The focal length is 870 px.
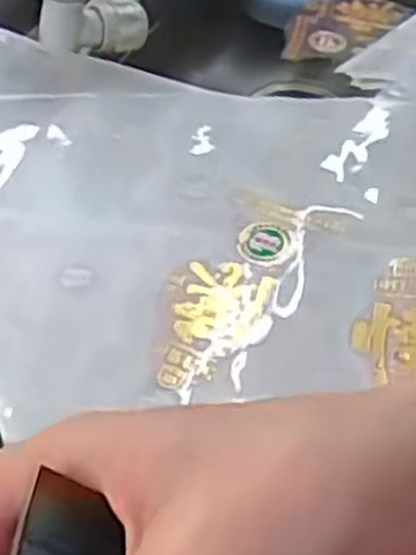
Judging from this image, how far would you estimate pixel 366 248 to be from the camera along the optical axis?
52.2 centimetres

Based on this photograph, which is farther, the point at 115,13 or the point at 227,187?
the point at 115,13

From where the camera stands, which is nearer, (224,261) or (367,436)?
(367,436)

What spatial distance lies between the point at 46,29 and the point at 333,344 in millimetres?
312

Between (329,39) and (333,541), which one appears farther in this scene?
(329,39)

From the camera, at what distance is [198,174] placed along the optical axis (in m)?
0.567

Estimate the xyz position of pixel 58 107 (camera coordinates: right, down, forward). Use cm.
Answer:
(-10.9, -12.4, 62.0)

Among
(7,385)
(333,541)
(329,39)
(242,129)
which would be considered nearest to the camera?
(333,541)

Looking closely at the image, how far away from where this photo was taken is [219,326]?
19.24 inches

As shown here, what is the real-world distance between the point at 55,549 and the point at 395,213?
0.379 meters

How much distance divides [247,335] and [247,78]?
414 millimetres

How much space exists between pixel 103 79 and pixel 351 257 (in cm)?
23.9

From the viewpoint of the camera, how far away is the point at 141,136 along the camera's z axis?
603 millimetres

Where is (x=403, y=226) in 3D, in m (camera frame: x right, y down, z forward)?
(0.121, -0.032, 0.542)

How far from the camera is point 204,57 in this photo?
827 mm

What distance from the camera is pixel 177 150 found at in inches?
23.12

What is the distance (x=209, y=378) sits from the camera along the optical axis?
1.535 ft

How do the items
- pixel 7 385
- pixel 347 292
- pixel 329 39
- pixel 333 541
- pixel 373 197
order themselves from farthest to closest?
1. pixel 329 39
2. pixel 373 197
3. pixel 347 292
4. pixel 7 385
5. pixel 333 541

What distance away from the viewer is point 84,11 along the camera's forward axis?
62.3cm

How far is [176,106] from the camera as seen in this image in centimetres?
63.1

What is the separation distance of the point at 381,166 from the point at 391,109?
7.0 centimetres

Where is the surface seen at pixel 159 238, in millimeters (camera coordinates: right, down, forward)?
(-30, -24, 533)

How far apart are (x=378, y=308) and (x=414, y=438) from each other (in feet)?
0.888
